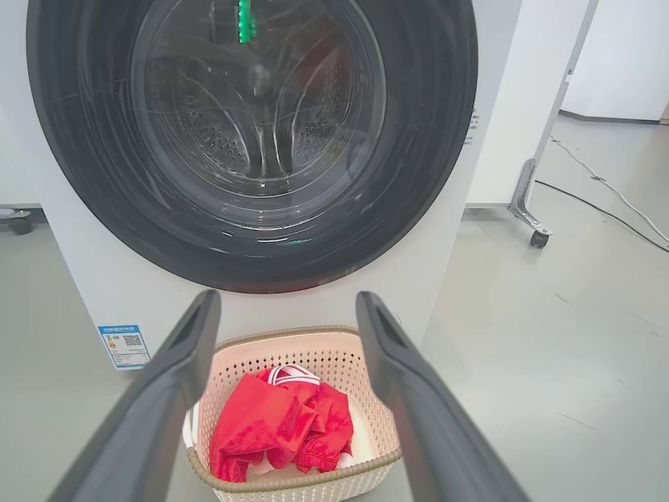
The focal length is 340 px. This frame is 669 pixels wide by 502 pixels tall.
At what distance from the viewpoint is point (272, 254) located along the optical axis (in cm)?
44.9

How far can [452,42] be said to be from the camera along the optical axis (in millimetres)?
335

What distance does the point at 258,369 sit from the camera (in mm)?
529

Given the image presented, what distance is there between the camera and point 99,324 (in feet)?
1.651

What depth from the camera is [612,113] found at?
2779mm

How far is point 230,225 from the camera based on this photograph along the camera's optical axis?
0.445 metres

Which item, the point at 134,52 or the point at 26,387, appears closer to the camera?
the point at 134,52

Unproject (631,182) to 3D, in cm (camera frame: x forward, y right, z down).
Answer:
(166.2, 135.5, -31.5)

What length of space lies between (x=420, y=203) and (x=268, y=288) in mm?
232

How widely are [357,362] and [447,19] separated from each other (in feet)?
1.480

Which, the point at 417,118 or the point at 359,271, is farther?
the point at 359,271

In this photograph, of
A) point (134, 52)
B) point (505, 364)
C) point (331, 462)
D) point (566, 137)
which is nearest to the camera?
point (134, 52)

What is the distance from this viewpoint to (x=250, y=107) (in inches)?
16.04

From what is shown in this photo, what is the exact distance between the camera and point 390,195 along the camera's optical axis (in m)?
0.429

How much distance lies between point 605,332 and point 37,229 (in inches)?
62.96

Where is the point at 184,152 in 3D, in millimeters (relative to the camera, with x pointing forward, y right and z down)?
(415, -191, -125)

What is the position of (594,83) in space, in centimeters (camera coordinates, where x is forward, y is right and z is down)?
(264.1, 192.0, -124.3)

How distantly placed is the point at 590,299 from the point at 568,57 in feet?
2.083

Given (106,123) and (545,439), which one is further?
(545,439)

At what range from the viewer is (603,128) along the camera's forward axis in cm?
259.8

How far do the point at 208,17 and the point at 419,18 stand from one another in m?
0.214

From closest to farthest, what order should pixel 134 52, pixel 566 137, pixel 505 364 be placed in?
pixel 134 52 → pixel 505 364 → pixel 566 137

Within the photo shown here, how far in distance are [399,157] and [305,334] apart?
11.64 inches
